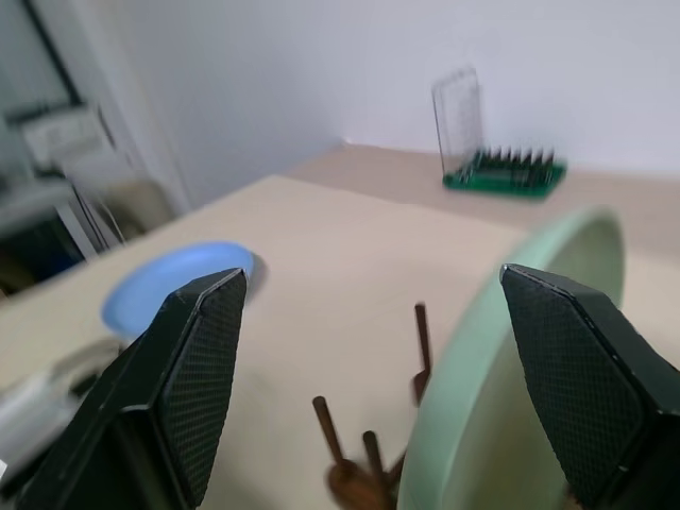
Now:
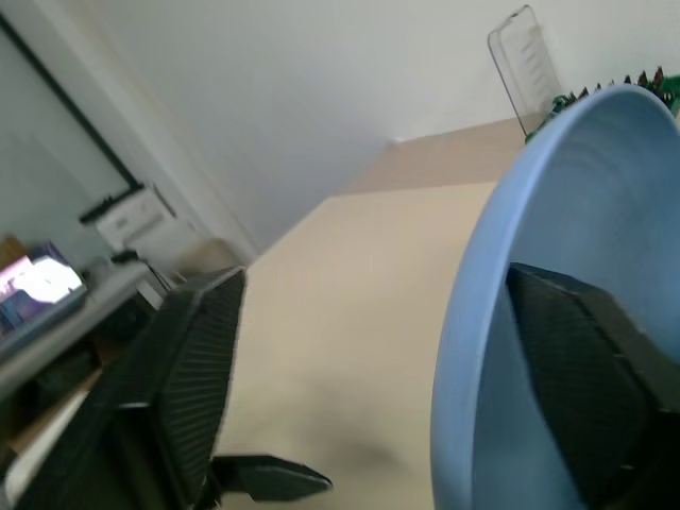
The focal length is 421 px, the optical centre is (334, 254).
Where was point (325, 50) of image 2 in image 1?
[302, 40]
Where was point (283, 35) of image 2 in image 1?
[266, 12]
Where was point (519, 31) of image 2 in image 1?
[461, 87]
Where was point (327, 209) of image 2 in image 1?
[266, 186]
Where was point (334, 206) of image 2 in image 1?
[272, 185]
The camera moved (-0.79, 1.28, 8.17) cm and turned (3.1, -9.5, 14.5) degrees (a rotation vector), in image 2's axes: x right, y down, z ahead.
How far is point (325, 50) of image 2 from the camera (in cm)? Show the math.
In image 1: (302, 40)
Lens distortion: small
With the camera's turn undone = (302, 40) rotated by (-3.1, 9.5, -14.5) degrees = (323, 75)
Parallax in y = 75 - 50 = 25 px
Pixels from centre = 75 - 254 = -179 px
Depth = (focal length × move down - pixels from centre × move ahead) / parallax = (421 × 1.28 - (-179) × 8.17) / 25 = (538.88 - (-1462.43)) / 25 = 2001.31 / 25 = 80.1 cm
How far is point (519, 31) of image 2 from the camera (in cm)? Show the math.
In image 1: (461, 87)
Lens distortion: small
With the camera's turn undone = (461, 87) rotated by (-3.1, 9.5, -14.5) degrees = (491, 68)
Parallax in y = 68 - 31 = 37 px
Pixels from centre = 68 - 254 = -186 px
Depth = (focal length × move down - pixels from centre × move ahead) / parallax = (421 × 1.28 - (-186) × 8.17) / 37 = (538.88 - (-1519.62)) / 37 = 2058.5 / 37 = 55.6 cm
